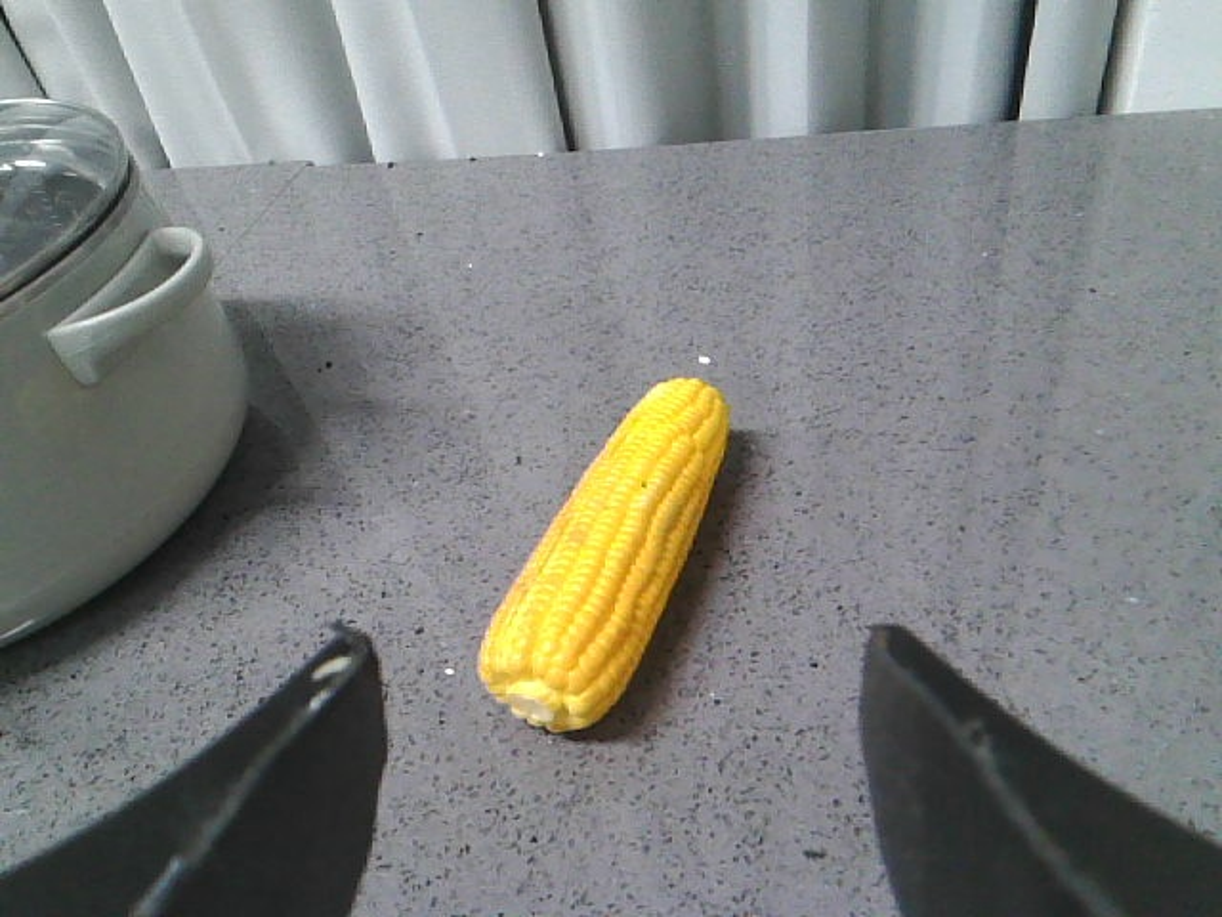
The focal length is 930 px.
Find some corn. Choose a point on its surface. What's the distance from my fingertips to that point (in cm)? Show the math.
Where the fingertips would meet: pixel (623, 692), depth ≈ 11.7 cm
Corn: pixel (566, 639), depth ≈ 29.4 cm
Forward = object depth - fingertip depth = 29.4 - 11.7 = 17.7 cm
Right of the fingertips ≈ -1.7 cm
Down from the fingertips ≈ 3.1 cm
Straight-line distance = sqrt(forward^2 + right^2 + down^2) = sqrt(17.7^2 + (-1.7)^2 + 3.1^2) = 18.0 cm
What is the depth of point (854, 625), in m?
0.336
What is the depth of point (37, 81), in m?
0.737
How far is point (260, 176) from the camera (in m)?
0.715
